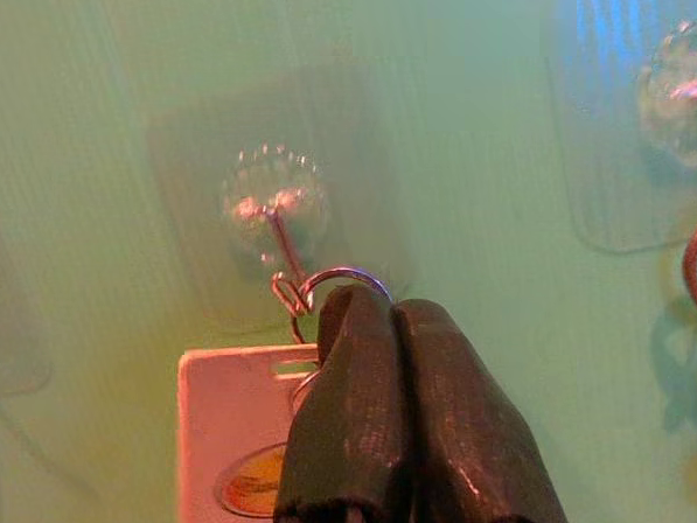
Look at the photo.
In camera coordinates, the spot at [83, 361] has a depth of 13.9 cm.
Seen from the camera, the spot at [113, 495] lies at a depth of 14.9 cm.
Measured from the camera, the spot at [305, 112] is 11.4 cm away.
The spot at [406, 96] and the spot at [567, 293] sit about 6.3 cm from each other.
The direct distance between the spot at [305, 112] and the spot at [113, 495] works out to 13.0 cm.
